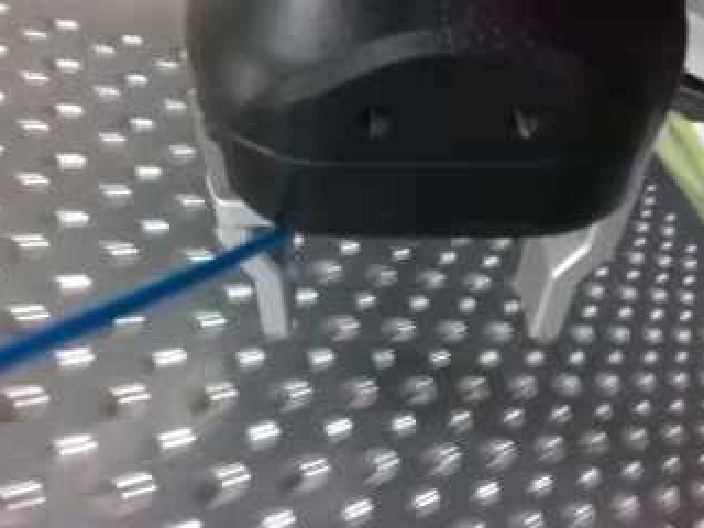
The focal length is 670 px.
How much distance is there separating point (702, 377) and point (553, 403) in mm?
87

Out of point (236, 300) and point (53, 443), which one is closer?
point (53, 443)

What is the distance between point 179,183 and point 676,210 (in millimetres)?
261

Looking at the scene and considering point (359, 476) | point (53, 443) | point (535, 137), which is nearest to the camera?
point (535, 137)

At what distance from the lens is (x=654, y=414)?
22.7 cm

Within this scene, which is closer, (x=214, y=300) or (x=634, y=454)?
(x=214, y=300)

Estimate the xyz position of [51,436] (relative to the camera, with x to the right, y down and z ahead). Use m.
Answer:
(-0.060, 0.034, 0.133)

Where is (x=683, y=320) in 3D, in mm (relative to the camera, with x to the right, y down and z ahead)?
(138, 23, 276)

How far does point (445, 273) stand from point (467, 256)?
1.6 cm

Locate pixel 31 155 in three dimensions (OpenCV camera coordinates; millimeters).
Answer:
(-82, -28, 175)

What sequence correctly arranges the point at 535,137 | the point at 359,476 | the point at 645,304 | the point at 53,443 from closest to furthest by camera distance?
the point at 535,137, the point at 53,443, the point at 359,476, the point at 645,304

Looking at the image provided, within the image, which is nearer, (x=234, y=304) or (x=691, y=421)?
(x=234, y=304)

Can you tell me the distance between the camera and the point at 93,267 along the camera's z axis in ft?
0.53

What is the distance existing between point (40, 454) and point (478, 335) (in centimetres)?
13.0

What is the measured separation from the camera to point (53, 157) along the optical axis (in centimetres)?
17.8

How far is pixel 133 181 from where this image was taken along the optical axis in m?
0.18

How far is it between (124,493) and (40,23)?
15.0cm

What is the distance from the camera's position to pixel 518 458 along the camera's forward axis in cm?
18.6

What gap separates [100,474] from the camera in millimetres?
133

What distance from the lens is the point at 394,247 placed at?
22.0 centimetres

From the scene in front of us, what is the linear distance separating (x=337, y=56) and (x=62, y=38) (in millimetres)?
165

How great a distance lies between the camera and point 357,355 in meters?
0.18

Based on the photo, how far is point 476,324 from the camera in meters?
0.21
